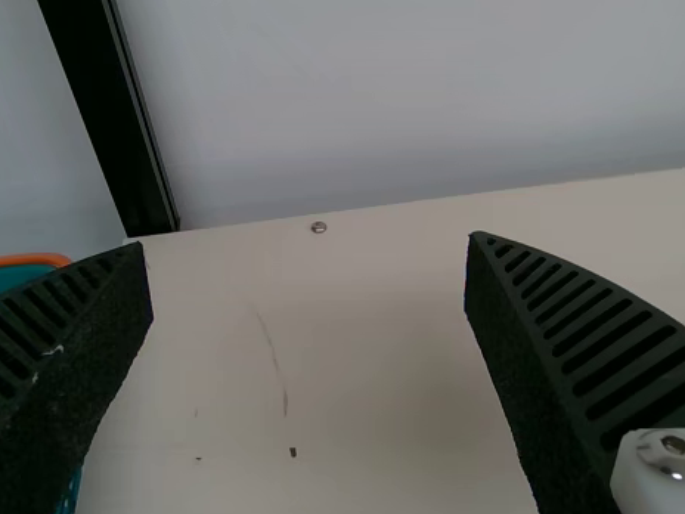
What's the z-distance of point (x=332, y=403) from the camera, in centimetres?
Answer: roughly 37.8 cm
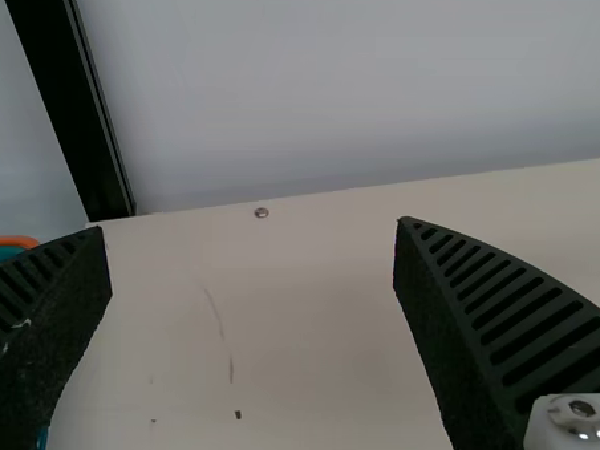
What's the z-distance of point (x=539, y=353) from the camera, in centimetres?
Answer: roughly 8.5 cm
